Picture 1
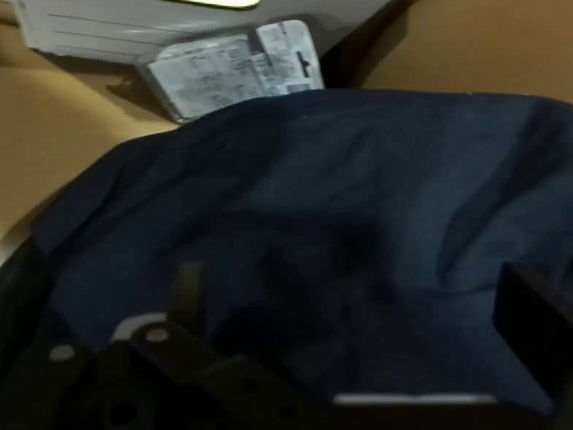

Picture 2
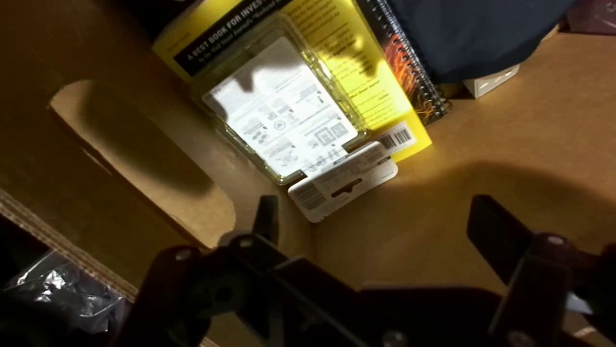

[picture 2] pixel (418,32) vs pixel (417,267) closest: pixel (417,267)
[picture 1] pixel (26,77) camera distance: 586 mm
